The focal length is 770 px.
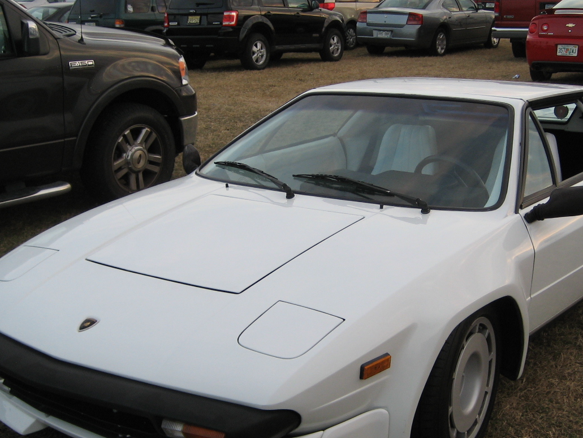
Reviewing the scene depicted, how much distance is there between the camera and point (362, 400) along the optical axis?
87.1 inches

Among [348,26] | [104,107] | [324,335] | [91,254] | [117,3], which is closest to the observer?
[324,335]

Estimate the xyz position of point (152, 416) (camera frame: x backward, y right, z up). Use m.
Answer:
(-2.10, -0.38, -0.54)

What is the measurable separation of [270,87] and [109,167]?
656 centimetres

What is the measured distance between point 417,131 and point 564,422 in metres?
1.34

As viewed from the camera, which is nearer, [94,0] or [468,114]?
[468,114]

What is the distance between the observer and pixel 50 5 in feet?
53.1

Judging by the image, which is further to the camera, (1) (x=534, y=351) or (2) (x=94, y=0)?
(2) (x=94, y=0)

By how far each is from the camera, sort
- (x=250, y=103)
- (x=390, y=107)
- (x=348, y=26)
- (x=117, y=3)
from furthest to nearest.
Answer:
(x=348, y=26), (x=117, y=3), (x=250, y=103), (x=390, y=107)

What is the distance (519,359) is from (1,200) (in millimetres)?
3567

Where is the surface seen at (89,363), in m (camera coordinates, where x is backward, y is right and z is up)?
(-2.24, -0.58, -0.42)

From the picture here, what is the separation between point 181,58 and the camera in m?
6.60

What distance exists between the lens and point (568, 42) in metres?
11.1

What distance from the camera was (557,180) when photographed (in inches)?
132

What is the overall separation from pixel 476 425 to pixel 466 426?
98 mm

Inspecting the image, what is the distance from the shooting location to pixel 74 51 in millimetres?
5558

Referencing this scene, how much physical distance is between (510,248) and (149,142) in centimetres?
388

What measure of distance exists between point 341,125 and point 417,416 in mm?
1543

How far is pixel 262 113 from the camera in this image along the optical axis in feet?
31.7

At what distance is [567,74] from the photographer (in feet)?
45.1

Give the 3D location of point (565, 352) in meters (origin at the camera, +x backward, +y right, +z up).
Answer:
(-3.58, 1.31, -0.63)

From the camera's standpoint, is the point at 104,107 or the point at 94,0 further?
the point at 94,0

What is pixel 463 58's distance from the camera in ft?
52.0
